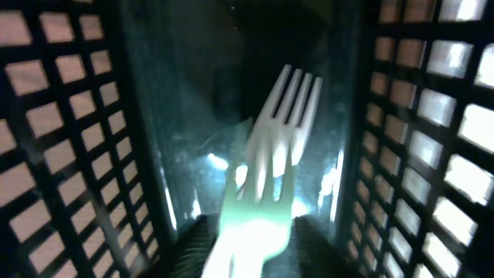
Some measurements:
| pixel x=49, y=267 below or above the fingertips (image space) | below |
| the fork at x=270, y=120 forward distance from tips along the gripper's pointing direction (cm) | 3.7 |
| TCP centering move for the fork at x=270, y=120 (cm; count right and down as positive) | (1.1, -2.9) |
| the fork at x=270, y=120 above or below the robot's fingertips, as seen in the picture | above |
